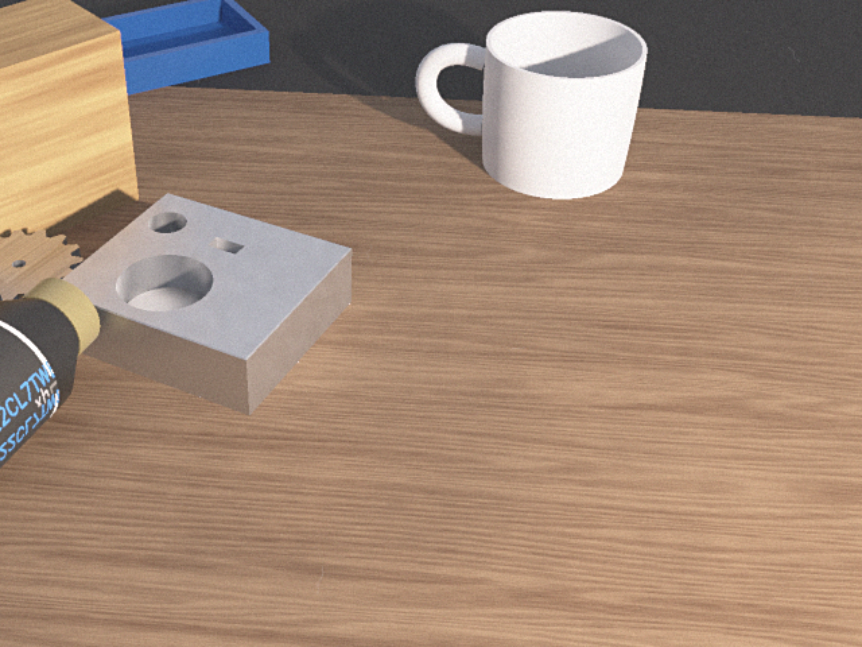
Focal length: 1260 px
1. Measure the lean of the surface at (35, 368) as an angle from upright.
around 31 deg
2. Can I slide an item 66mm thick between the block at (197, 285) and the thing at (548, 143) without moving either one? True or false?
true
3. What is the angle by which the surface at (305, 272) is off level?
around 0 deg
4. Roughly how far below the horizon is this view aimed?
around 37 deg
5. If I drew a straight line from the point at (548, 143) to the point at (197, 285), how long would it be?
around 175mm
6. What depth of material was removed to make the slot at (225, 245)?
around 5mm
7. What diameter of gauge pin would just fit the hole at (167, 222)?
around 16mm
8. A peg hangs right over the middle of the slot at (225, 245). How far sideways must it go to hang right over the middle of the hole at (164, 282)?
around 33mm
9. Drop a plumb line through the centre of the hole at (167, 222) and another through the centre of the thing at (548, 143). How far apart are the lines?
around 198mm
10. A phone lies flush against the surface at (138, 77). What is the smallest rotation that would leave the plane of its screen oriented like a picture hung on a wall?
around 0 deg
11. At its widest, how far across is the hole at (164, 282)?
around 38mm
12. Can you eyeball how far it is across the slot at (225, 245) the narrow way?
around 7mm
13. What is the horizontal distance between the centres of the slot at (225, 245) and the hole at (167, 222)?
around 30mm
